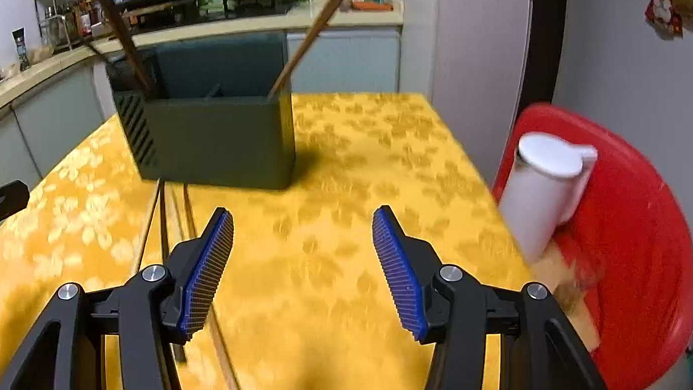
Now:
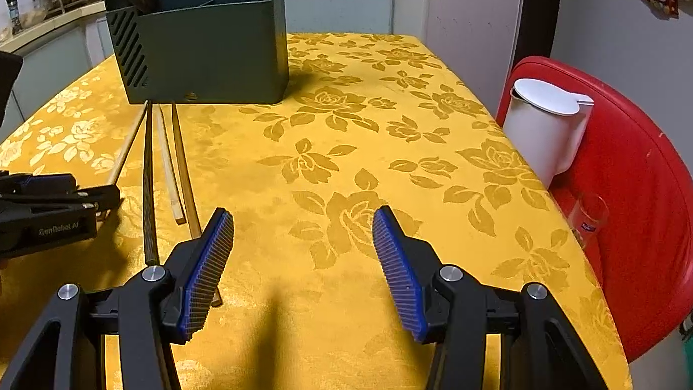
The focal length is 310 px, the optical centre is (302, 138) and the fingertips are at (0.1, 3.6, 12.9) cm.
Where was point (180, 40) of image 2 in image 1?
[188, 131]
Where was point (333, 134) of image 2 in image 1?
[339, 229]
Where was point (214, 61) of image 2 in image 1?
[223, 152]
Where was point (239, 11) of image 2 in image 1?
[246, 110]
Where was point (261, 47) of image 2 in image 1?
[268, 140]
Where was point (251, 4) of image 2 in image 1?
[257, 105]
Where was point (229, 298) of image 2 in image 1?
out of view
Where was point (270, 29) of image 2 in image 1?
[277, 126]
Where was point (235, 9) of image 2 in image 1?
[241, 108]
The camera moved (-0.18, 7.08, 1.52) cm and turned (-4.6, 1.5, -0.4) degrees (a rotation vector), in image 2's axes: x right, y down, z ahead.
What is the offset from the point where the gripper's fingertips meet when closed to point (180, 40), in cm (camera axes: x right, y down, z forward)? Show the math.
Same point in image 1: (188, 131)
Lens distortion: too large to triangulate
Depth ≈ 30.3 cm
Right of the camera ≈ -13.1 cm
Down from the camera ≈ -10.5 cm
Offset = (right, down, depth) - fingertips = (-13.1, -10.5, 30.3) - (0.1, 3.6, 12.9) = (-13.2, -14.1, 17.4) cm
Between the fingers? no
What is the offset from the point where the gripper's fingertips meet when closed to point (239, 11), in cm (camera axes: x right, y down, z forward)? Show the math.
Same point in image 1: (246, 110)
Lens distortion: too large to triangulate
Depth ≈ 27.9 cm
Right of the camera ≈ -6.1 cm
Down from the camera ≈ -12.3 cm
Offset = (right, down, depth) - fingertips = (-6.1, -12.3, 27.9) - (0.1, 3.6, 12.9) = (-6.2, -15.9, 15.0) cm
Between the fingers? no
